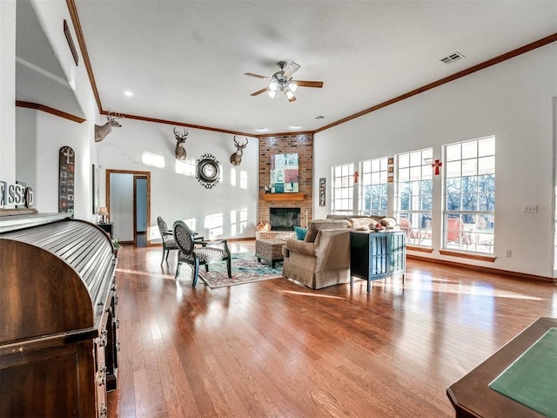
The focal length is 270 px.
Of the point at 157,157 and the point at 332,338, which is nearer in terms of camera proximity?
the point at 332,338

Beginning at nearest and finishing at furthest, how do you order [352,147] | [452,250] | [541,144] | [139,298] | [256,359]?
[256,359]
[139,298]
[541,144]
[452,250]
[352,147]

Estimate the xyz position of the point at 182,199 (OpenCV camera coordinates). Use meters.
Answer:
(-2.75, -0.26, 7.69)

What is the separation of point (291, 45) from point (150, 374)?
421 cm

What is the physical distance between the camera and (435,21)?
3.42 meters

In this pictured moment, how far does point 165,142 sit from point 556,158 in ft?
26.4

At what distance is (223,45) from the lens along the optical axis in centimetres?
392

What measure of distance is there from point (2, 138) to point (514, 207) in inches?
231

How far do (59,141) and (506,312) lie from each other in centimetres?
628

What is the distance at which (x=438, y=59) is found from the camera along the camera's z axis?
4379 mm

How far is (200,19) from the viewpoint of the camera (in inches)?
133

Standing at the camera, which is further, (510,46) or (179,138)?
(179,138)

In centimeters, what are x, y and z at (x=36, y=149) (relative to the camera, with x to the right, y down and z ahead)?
(-349, -86, 389)

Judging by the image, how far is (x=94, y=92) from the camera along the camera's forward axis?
5387 millimetres

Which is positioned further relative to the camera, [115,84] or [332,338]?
[115,84]

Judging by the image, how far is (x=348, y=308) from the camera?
295 centimetres

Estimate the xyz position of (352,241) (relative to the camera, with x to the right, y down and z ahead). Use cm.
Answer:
(104, 46, 376)

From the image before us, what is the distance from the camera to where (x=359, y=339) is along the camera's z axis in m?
2.27

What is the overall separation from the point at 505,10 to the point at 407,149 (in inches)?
109

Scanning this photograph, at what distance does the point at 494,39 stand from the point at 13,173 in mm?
5636

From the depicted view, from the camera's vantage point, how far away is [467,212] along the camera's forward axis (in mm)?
4840

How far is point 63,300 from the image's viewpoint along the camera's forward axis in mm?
733

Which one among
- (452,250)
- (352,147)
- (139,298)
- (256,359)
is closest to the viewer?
(256,359)
